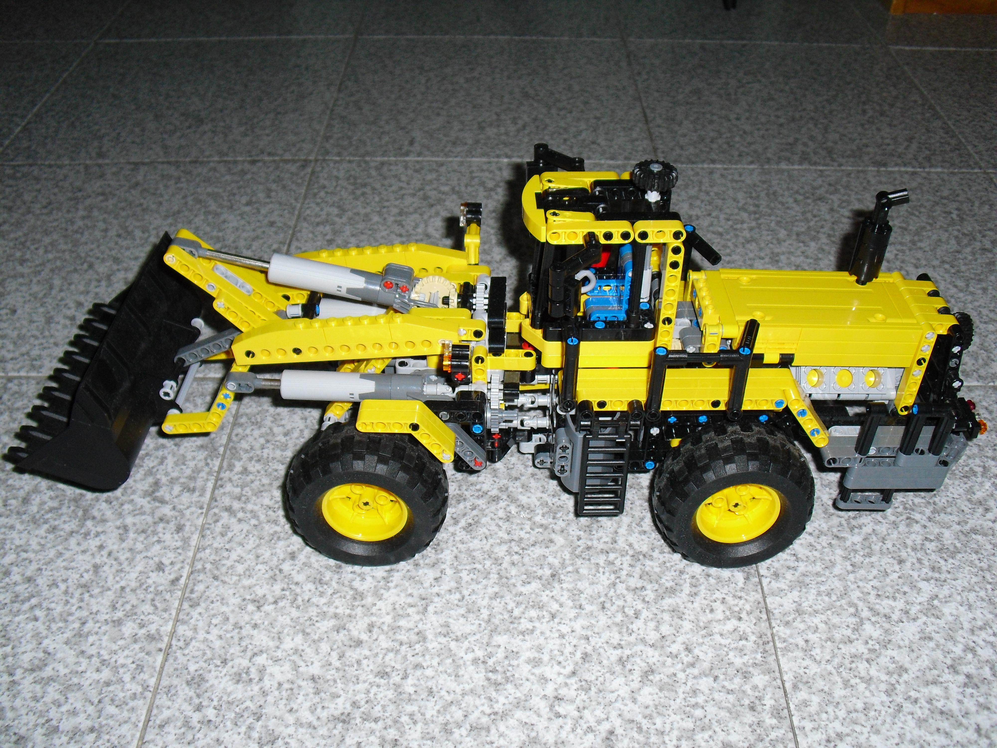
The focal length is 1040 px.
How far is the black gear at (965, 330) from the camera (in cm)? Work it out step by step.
Endpoints: (957, 311), (967, 349)
Actual size ≈ 2.0 cm
Size in the image = √((967 − 957)² + (349 − 311)²) = 39 px
Distance from the camera = focal length × actual size / size in the image = 1040 × 2.0 / 39 = 53.3 cm
